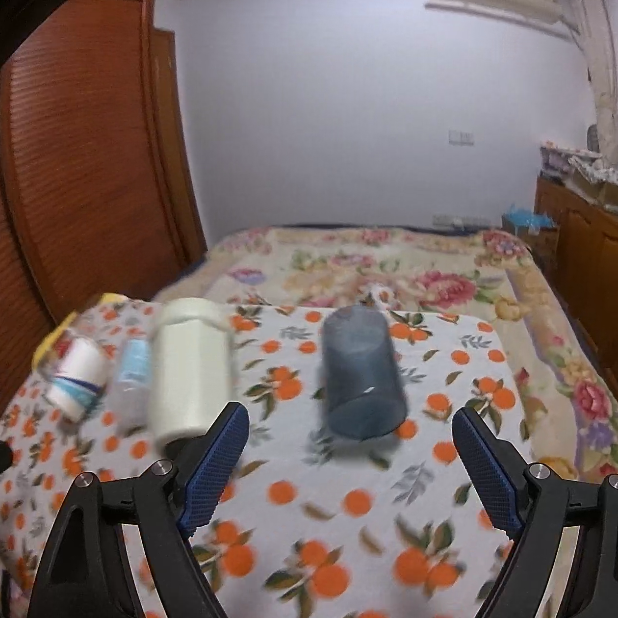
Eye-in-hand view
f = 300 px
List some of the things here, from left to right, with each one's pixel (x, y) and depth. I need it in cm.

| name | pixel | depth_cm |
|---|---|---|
| clear plastic bottle | [127, 398] | 21.5 |
| dark gray cup | [365, 399] | 20.0 |
| cardboard box | [592, 192] | 106.6 |

